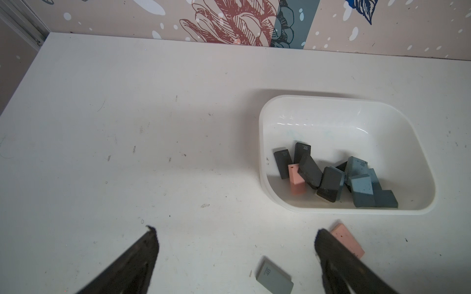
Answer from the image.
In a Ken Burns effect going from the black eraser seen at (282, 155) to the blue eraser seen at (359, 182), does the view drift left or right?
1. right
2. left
1.

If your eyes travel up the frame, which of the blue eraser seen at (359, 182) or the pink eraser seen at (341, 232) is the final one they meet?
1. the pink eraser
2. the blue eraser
2.

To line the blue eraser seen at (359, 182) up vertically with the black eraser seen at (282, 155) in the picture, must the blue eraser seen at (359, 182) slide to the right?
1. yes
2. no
2.

